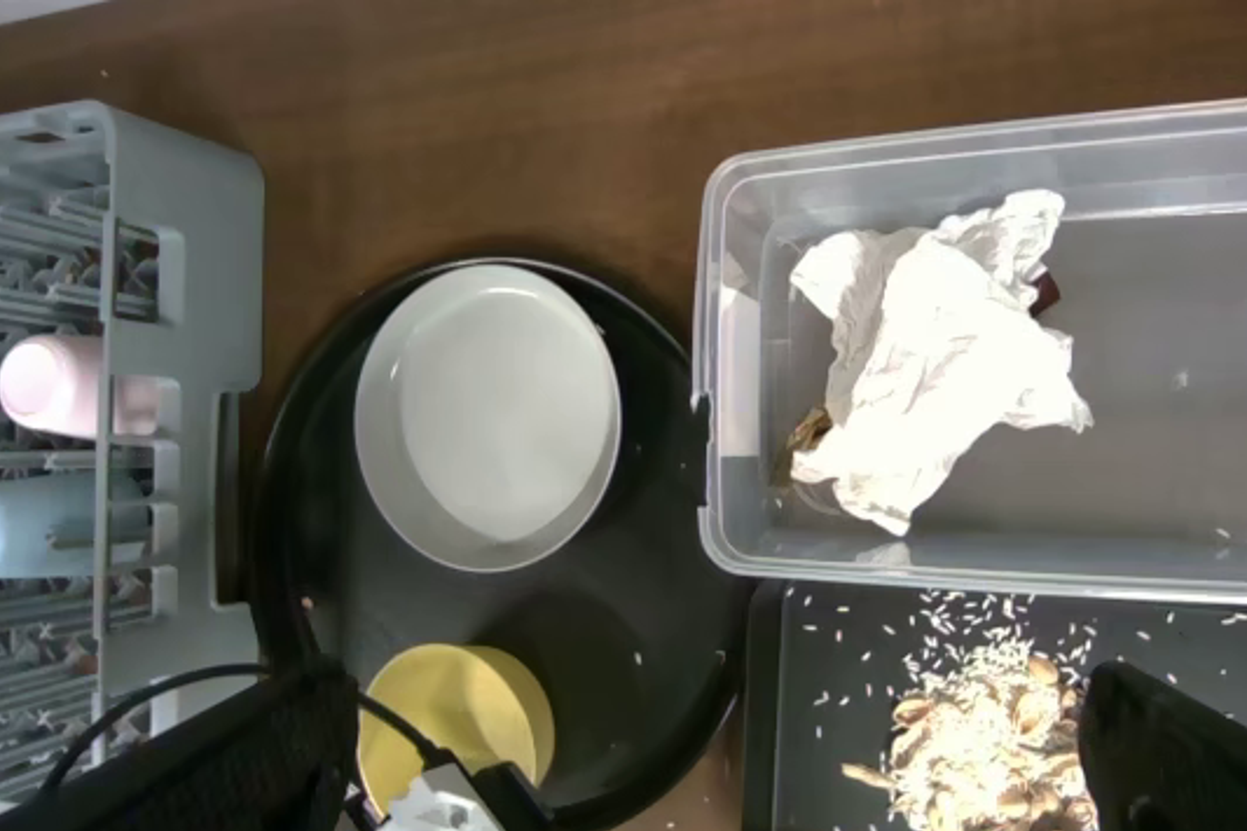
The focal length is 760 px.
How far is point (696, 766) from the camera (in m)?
0.439
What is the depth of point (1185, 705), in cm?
7.8
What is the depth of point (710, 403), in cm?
34.4
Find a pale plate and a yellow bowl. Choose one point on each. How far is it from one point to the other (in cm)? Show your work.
Pale plate: pixel (490, 408), depth ~ 48.3 cm
Yellow bowl: pixel (464, 691), depth ~ 47.3 cm
Difference in the image plane ~ 17.8 cm
Depth difference = 48.3 - 47.3 = 1.0 cm
Distance = sqrt(difference in the image plane**2 + depth difference**2) = sqrt(17.8**2 + 1.0**2) = 17.8 cm
